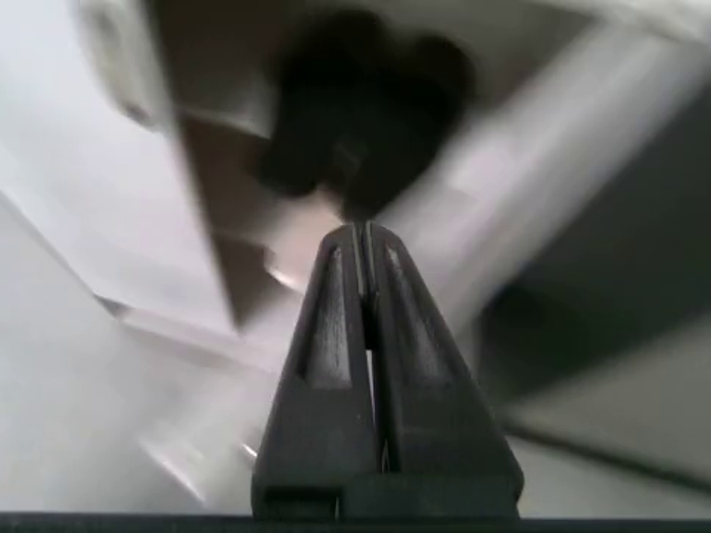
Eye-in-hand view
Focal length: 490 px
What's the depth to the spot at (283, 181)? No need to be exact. 17 inches.
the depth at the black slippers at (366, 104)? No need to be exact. 18 inches.
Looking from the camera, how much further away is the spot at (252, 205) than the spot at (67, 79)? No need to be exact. 13 inches.
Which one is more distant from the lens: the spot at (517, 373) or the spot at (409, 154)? The spot at (517, 373).
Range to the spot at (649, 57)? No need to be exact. 9 inches.
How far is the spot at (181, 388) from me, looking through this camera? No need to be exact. 38 inches.
